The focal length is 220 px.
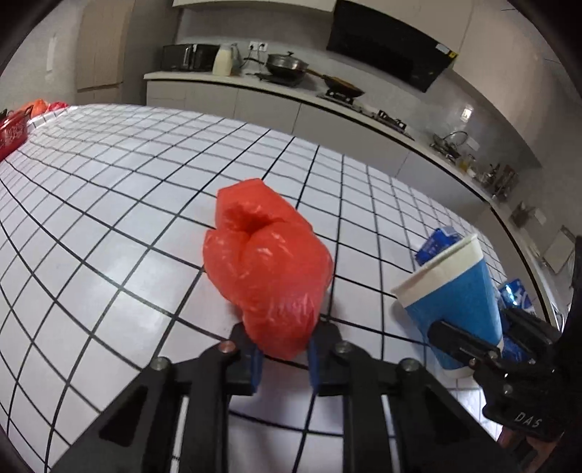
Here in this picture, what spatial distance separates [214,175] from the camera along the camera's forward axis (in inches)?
8.62

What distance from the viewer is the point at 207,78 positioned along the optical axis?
3.576ft

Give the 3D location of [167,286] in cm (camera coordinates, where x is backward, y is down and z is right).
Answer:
(-12.7, 2.4, -7.4)

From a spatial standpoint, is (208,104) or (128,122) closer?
(128,122)

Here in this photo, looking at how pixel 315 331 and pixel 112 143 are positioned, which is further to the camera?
pixel 112 143

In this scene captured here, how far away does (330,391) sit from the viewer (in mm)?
67

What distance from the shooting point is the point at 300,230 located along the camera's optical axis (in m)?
0.11

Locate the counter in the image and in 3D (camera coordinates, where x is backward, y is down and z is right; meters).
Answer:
(110, 203), at (-0.157, -0.042, -0.161)

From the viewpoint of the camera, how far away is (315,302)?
9.5cm

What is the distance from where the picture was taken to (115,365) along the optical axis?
84 millimetres

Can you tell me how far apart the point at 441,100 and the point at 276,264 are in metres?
2.07

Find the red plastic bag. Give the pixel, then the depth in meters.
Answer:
(268,270), 0.086 meters

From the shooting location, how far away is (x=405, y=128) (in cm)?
137.0

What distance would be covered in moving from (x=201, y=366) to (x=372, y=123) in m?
1.45

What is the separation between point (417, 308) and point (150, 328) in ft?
0.54

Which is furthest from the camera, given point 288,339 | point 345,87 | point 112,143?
point 345,87

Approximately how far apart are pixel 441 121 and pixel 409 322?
201.6 centimetres

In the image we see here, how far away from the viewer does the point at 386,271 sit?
187 mm

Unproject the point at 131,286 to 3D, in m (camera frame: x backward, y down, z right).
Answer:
(-0.119, 0.025, -0.099)
